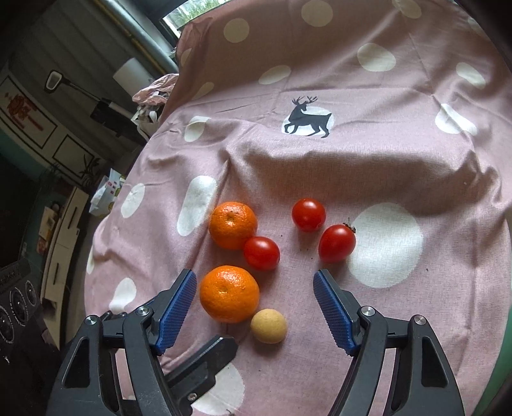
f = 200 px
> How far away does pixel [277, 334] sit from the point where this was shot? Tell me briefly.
121 mm from the camera.
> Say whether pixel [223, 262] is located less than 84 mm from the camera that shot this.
no
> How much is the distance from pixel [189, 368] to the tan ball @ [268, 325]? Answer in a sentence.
It's about 68 mm.
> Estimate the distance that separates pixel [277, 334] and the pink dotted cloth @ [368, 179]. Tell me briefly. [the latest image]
Best guess: 138 mm.
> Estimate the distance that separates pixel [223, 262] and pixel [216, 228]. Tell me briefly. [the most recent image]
Approximately 40 mm.
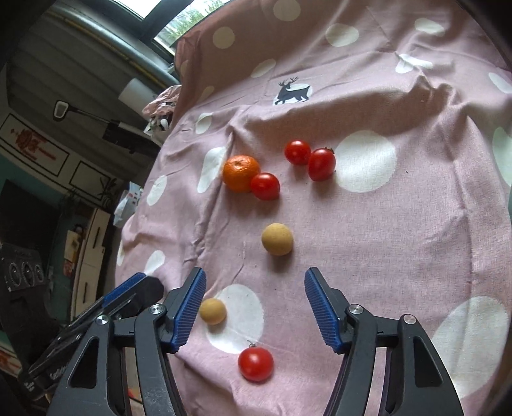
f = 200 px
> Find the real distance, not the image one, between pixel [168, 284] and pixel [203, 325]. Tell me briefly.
Around 63 mm, point to point.
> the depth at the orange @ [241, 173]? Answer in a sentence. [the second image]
I'd say 199 mm.
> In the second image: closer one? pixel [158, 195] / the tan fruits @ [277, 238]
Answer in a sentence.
The tan fruits @ [277, 238] are closest.
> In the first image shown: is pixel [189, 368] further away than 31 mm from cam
yes
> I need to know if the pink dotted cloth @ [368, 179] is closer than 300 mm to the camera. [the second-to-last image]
yes
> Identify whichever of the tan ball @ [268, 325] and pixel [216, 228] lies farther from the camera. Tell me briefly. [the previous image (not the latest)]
Pixel [216, 228], by depth.
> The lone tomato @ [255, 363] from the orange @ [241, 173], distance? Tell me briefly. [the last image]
Roughly 175 mm.
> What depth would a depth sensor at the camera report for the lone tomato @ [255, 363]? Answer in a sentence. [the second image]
It's roughly 117 mm from the lens.
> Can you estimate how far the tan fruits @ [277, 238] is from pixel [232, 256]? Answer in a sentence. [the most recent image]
My estimate is 66 mm.
